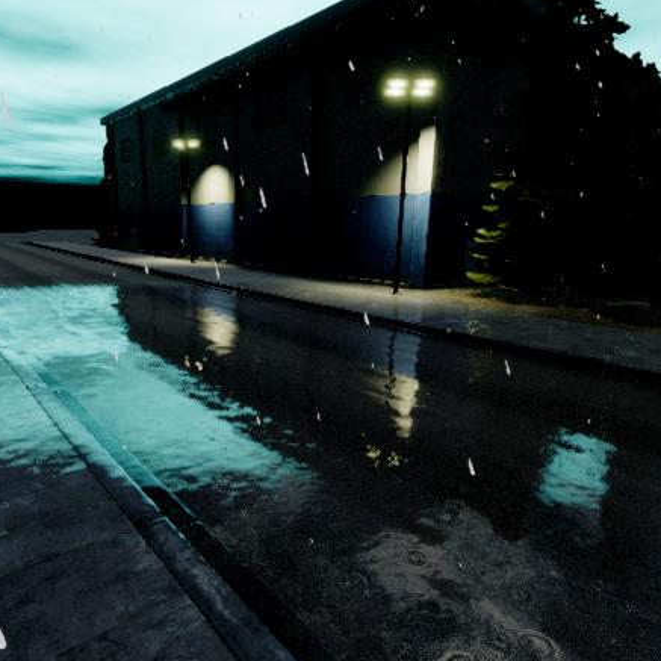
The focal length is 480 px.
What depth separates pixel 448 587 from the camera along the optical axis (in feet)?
15.2

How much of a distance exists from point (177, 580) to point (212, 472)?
8.26 ft

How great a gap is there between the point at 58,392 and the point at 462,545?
26.8 feet

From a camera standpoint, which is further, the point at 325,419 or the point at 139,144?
the point at 139,144

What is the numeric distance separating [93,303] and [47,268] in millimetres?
18668

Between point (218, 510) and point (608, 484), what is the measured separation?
534 cm

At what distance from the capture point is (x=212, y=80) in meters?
39.2

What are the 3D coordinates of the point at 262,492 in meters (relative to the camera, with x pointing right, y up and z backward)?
(-0.91, -2.14, -6.21)

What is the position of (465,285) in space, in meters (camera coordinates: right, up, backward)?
(8.20, 2.70, -30.35)

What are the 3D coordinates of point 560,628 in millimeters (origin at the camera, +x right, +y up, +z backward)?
(2020, -2637, -4206)

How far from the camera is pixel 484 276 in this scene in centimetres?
2554

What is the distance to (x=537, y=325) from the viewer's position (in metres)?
17.1

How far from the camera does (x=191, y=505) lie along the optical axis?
5828 mm

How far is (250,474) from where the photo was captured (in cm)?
667

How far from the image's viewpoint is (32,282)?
89.8 ft

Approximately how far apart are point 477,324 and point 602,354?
176 inches

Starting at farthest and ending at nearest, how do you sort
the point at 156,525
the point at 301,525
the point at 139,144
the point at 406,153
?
the point at 139,144 → the point at 406,153 → the point at 301,525 → the point at 156,525

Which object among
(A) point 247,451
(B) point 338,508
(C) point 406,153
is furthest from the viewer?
(C) point 406,153

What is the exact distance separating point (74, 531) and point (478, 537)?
173 inches

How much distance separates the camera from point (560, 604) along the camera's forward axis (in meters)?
4.50

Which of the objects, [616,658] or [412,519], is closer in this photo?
[616,658]

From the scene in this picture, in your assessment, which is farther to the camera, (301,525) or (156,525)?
(301,525)

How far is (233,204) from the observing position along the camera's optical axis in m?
41.2
